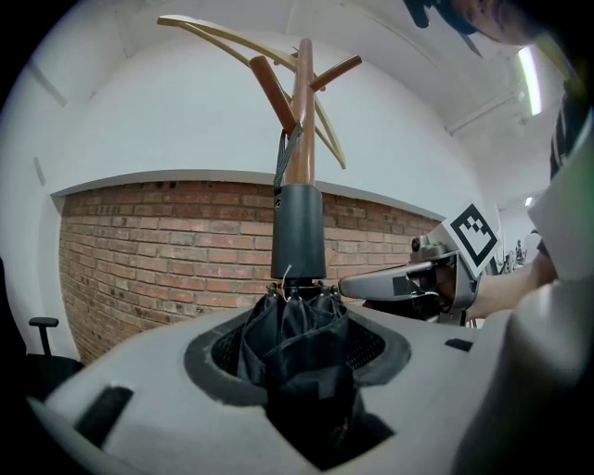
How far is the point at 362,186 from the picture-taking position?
515 millimetres

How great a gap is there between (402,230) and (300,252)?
2.957 feet

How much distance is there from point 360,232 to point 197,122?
0.854 m

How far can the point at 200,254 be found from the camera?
484 millimetres

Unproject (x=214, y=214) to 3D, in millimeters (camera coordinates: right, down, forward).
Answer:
(-331, -88, 508)

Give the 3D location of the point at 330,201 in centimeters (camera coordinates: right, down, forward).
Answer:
(15.4, -16.3, 63.2)

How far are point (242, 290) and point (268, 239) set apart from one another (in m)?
0.230

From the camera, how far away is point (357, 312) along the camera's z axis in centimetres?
8.8

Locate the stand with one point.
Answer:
[301, 102]

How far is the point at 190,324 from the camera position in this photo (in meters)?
0.064

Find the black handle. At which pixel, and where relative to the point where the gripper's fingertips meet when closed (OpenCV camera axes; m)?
(297, 232), offset (-0.008, -0.057, -0.007)

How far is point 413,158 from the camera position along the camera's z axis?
0.627 meters

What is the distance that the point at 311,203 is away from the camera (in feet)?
0.356

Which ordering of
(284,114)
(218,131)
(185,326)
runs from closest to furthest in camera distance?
1. (185,326)
2. (284,114)
3. (218,131)

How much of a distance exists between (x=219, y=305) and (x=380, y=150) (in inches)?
39.12

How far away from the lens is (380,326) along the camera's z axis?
6.6 centimetres

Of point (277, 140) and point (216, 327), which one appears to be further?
point (277, 140)

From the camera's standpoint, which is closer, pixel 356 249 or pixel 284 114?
pixel 284 114

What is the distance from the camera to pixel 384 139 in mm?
572
